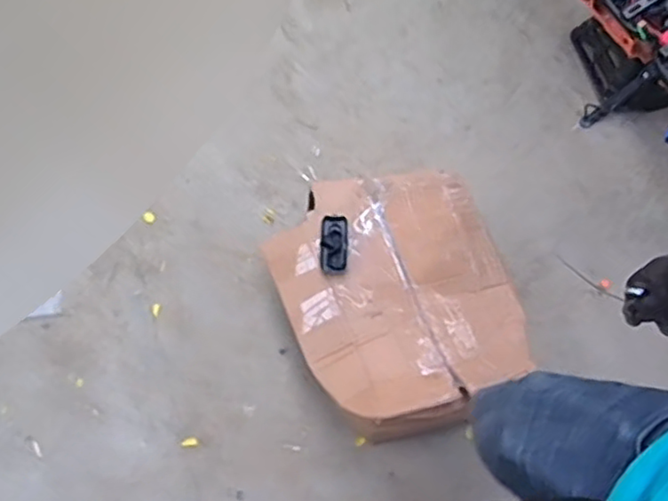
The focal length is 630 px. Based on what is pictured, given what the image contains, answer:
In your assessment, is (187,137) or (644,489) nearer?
(644,489)

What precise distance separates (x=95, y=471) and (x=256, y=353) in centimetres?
39.0

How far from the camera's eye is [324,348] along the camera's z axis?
1160mm

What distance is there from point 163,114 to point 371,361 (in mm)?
826

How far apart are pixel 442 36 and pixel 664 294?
1160 mm

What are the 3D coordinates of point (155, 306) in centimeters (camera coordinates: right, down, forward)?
(-39.1, 12.3, 137.0)

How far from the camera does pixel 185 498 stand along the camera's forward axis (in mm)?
1253

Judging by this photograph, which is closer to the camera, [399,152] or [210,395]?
[210,395]

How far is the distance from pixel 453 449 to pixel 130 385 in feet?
2.216

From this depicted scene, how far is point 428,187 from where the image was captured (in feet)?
4.068

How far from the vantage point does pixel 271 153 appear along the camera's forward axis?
147.8 cm

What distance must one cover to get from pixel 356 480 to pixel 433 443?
171 mm

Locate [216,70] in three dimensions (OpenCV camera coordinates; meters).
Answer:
(-0.287, -0.438, 1.522)

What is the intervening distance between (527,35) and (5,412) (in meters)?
1.499

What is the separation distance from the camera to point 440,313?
1.143 metres

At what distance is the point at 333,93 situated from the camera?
4.951 ft

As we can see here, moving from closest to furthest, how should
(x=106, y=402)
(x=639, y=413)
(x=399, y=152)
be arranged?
(x=639, y=413) < (x=106, y=402) < (x=399, y=152)

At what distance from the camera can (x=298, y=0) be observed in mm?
1581

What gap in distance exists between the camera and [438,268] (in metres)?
1.192

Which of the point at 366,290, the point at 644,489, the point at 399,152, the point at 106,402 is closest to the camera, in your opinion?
the point at 644,489

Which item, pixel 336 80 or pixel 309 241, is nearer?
pixel 309 241

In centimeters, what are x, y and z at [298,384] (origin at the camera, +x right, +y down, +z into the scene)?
(-7.4, 27.9, 131.2)

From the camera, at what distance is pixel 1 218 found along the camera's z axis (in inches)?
58.25
